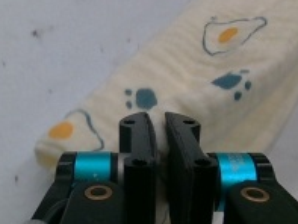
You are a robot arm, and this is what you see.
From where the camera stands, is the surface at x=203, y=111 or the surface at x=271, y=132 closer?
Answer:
In this photo, of the surface at x=203, y=111 and the surface at x=271, y=132, the one closer to the camera is the surface at x=203, y=111.
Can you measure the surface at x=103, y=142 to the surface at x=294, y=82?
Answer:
The actual distance between the surface at x=103, y=142 and the surface at x=294, y=82 is close to 10.8 centimetres.
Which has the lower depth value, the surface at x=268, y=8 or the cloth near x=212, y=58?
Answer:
Checking the surface at x=268, y=8 against the cloth near x=212, y=58, the one with less depth is the cloth near x=212, y=58.
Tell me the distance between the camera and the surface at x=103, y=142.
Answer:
From where the picture was taken, the surface at x=103, y=142 is about 11.3 centimetres away.
